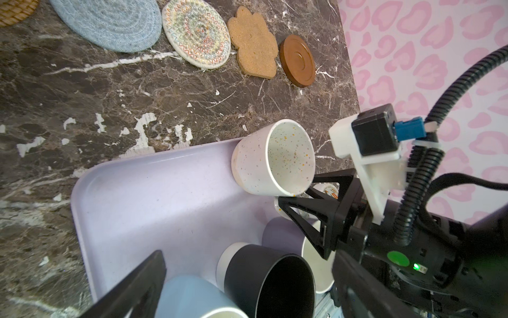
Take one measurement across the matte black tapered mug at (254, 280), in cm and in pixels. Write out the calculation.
True size ≈ 12.1 cm
Edge pixels: (216, 280), (313, 280)
Size in the image = 313 − 216 = 97 px
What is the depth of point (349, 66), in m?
0.569
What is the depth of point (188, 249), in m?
0.228
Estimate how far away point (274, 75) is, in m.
0.353
